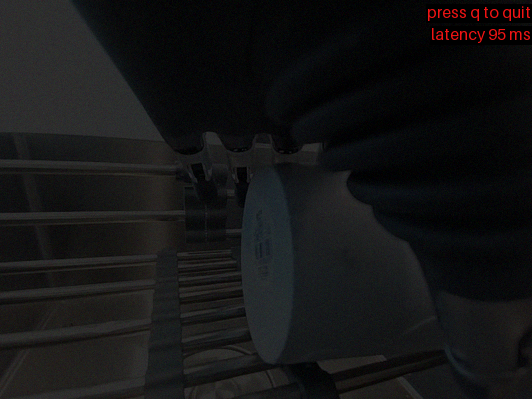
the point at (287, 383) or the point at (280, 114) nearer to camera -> point at (280, 114)
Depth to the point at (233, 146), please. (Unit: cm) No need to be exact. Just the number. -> 13
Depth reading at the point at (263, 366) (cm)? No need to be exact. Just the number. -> 10
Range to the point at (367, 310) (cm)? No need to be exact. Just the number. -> 8
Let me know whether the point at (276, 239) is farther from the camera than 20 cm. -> Nope.
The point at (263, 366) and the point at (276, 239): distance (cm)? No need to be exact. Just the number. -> 5
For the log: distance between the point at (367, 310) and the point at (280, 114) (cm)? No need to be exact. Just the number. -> 6
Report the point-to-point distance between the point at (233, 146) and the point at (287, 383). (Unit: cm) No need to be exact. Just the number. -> 10
